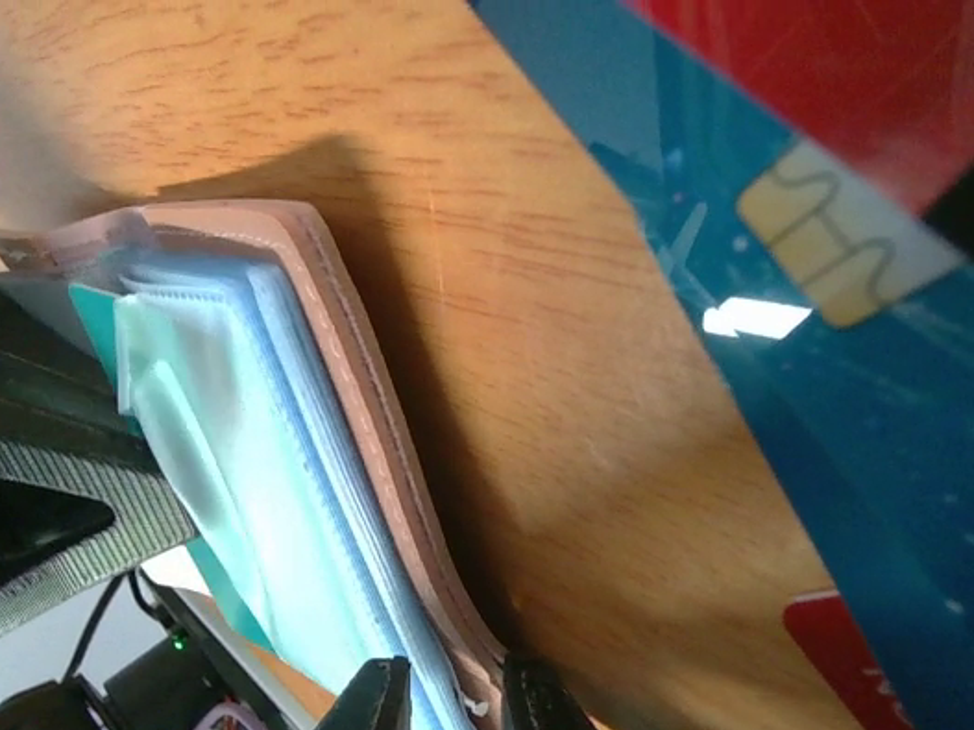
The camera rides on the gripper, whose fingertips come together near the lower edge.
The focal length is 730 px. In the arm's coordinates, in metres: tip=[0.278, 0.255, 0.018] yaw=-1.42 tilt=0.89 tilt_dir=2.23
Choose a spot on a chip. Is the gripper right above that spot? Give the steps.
Chip: pixel (845, 235)
Going straight down, the gripper lands at: (477, 673)
Error right in the picture: about 0.018 m
Error up in the picture: about 0.075 m
Picture right, in the arm's axes = (cos(yaw), sin(yaw)) = (cos(-1.42), sin(-1.42)) = (0.150, -0.989)
Picture up, in the arm's axes = (-sin(yaw), cos(yaw)) = (0.989, 0.150)
Move = error right * picture right + error up * picture up = 0.018 * (0.150, -0.989) + 0.075 * (0.989, 0.150) = (0.077, -0.007) m
Target = tip + move = (0.278, 0.255) + (0.077, -0.007) = (0.355, 0.248) m
Length of the move = sqrt(0.077^2 + (-0.007)^2) = 0.077 m
Lined up (within 0.02 m)? 0.077 >= 0.02, so no
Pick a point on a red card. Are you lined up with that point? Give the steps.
Red card: pixel (860, 74)
Going straight down, the gripper lands at: (477, 673)
Error right in the picture: about 0.016 m
Error up in the picture: about 0.081 m
Picture right, in the arm's axes = (cos(yaw), sin(yaw)) = (cos(-1.42), sin(-1.42)) = (0.150, -0.989)
Picture up, in the arm's axes = (-sin(yaw), cos(yaw)) = (0.989, 0.150)
Move = error right * picture right + error up * picture up = 0.016 * (0.150, -0.989) + 0.081 * (0.989, 0.150) = (0.083, -0.004) m
Target = tip + move = (0.278, 0.255) + (0.083, -0.004) = (0.361, 0.251) m
Length of the move = sqrt(0.083^2 + (-0.004)^2) = 0.083 m
Lined up (within 0.02 m)? 0.083 >= 0.02, so no
